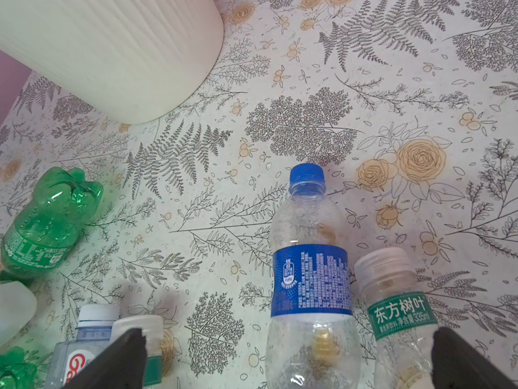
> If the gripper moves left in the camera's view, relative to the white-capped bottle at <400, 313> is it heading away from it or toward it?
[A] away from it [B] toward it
[A] away from it
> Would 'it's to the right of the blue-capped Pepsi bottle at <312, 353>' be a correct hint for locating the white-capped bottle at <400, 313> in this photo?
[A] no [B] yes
[B] yes
